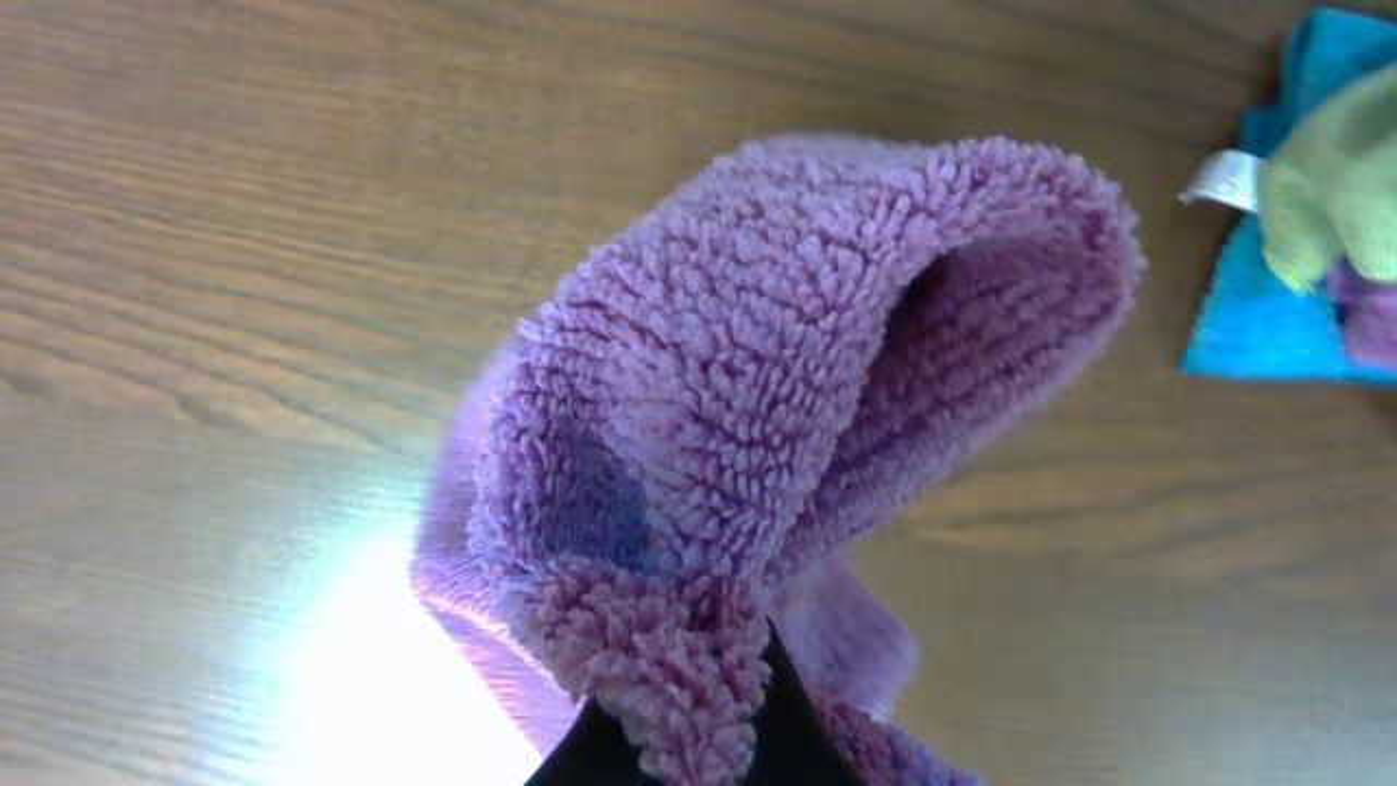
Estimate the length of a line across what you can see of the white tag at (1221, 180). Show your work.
Real size ≈ 2.2 cm
Edges: (1219, 202), (1226, 150)
Size in the image = sqrt((1226 - 1219)^2 + (202 - 150)^2) = 52 px
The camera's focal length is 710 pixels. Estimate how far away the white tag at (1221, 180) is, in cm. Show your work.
Distance from the camera = focal length * real size / size in the image = 710 * 2.2 / 52 = 30.0 cm
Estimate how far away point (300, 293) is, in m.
0.329
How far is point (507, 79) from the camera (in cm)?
32.1
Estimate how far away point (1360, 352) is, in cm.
28.7
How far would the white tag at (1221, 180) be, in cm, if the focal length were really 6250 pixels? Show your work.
Distance from the camera = focal length * real size / size in the image = 6250 * 2.2 / 52 = 264.4 cm
